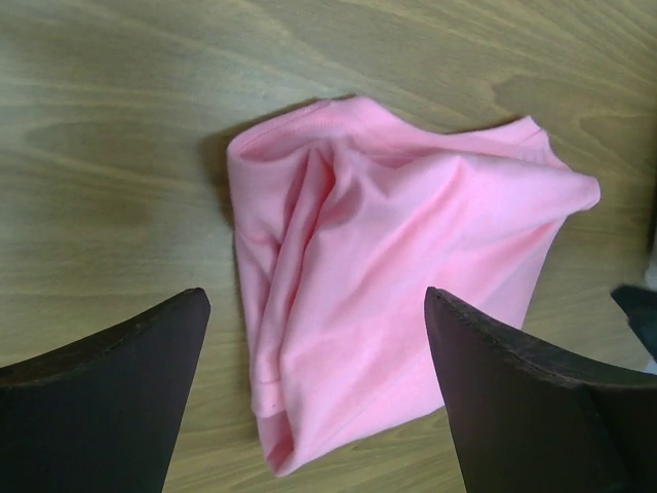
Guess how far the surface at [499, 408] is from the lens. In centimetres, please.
8.8 centimetres.
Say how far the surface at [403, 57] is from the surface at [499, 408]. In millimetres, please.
184 millimetres.
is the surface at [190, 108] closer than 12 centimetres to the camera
No.
